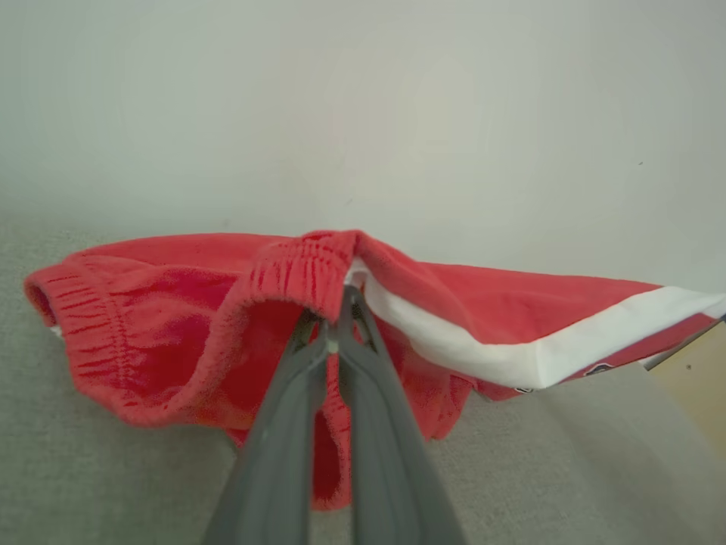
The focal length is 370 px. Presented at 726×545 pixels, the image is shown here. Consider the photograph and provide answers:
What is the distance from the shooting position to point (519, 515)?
18.8 cm

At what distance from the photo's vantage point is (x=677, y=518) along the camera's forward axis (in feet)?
0.83

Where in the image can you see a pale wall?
(329, 113)

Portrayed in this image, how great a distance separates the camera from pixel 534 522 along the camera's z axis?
0.19m

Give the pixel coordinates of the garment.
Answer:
[184,333]

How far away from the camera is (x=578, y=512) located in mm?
211

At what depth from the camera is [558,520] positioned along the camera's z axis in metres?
0.20
